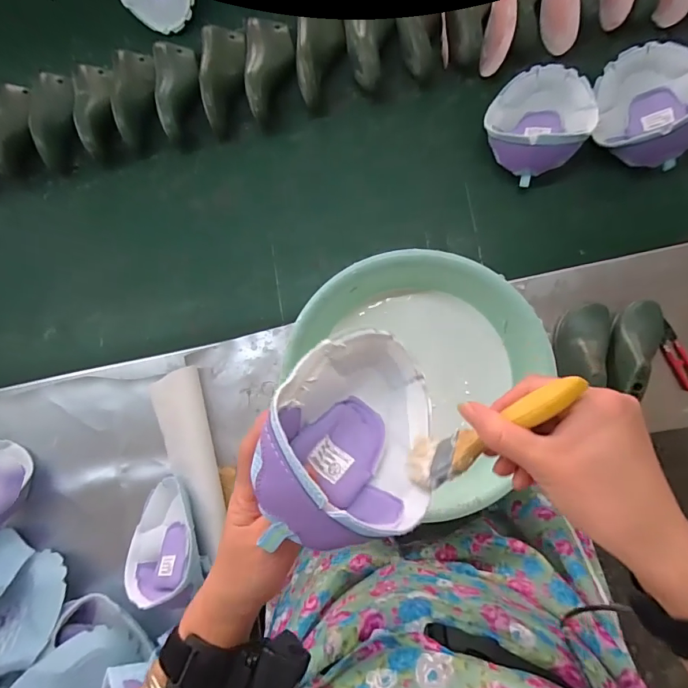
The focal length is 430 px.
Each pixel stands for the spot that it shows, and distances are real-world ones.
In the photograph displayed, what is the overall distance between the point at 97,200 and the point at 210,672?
710mm

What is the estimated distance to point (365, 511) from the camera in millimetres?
297

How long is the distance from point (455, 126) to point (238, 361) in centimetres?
49.0

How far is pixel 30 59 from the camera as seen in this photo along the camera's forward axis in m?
0.78

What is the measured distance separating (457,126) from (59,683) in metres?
0.94

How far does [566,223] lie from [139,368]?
0.68m

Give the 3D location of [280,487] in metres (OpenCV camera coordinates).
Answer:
(-0.039, 0.087, 0.259)

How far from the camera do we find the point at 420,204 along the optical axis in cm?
66.1

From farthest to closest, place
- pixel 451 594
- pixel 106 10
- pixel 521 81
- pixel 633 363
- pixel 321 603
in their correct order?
pixel 106 10 → pixel 521 81 → pixel 633 363 → pixel 321 603 → pixel 451 594

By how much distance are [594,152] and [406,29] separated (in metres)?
0.33

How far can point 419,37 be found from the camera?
2.052 feet

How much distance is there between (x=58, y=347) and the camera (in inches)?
27.75

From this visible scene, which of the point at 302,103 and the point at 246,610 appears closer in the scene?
the point at 246,610

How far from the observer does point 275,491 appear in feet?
0.86

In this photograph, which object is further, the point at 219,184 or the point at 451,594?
the point at 219,184

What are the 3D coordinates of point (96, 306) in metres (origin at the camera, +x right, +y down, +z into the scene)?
(-0.419, -0.064, 0.727)

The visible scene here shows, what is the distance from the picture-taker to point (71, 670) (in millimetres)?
551

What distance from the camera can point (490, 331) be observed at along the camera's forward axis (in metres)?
0.56

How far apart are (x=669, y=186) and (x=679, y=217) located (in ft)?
0.16

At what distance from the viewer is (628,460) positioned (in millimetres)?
232

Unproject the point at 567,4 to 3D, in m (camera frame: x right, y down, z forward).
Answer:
(0.314, -0.477, 0.603)

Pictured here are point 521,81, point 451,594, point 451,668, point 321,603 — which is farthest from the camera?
point 521,81

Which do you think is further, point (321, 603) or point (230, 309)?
point (230, 309)
